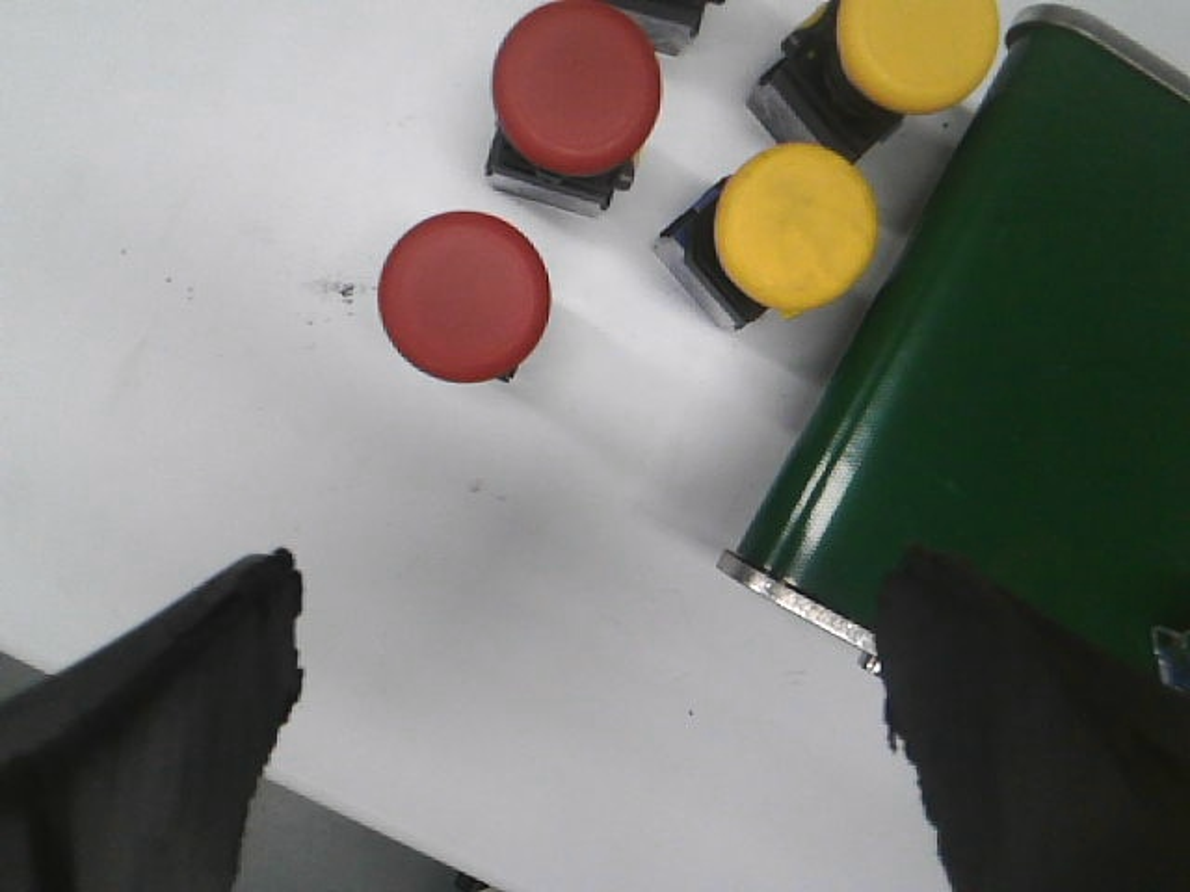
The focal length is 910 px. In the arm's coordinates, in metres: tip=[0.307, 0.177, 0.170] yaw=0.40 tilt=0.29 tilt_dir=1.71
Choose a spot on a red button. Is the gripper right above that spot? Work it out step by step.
Red button: pixel (577, 78)
Going straight down, the gripper lands at: (539, 474)
Offset right in the image ≈ 0.002 m
Offset up in the image ≈ 0.099 m
Image right, in the arm's axes = (cos(yaw), sin(yaw)) = (cos(0.40), sin(0.40)) = (0.921, 0.389)
Image up, in the arm's axes = (-sin(yaw), cos(yaw)) = (-0.389, 0.921)
Move = offset right · image right + offset up · image up = 0.002 · (0.921, 0.389) + 0.099 · (-0.389, 0.921) = (-0.037, 0.092) m
Target = tip + move = (0.307, 0.177) + (-0.037, 0.092) = (0.270, 0.269) m
Length of the move = √((-0.037)² + 0.092²) = 0.099 m
Lined up (within 0.02 m)? 0.099 ≥ 0.02, so no
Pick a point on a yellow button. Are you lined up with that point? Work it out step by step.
Yellow button: pixel (794, 214)
Going straight down, the gripper lands at: (539, 474)
Offset right in the image ≈ 0.052 m
Offset up in the image ≈ 0.072 m
Image right, in the arm's axes = (cos(yaw), sin(yaw)) = (cos(0.40), sin(0.40)) = (0.921, 0.389)
Image up, in the arm's axes = (-sin(yaw), cos(yaw)) = (-0.389, 0.921)
Move = offset right · image right + offset up · image up = 0.052 · (0.921, 0.389) + 0.072 · (-0.389, 0.921) = (0.020, 0.087) m
Target = tip + move = (0.307, 0.177) + (0.020, 0.087) = (0.327, 0.264) m
Length of the move = √(0.020² + 0.087²) = 0.089 m
Lined up (within 0.02 m)? 0.089 ≥ 0.02, so no
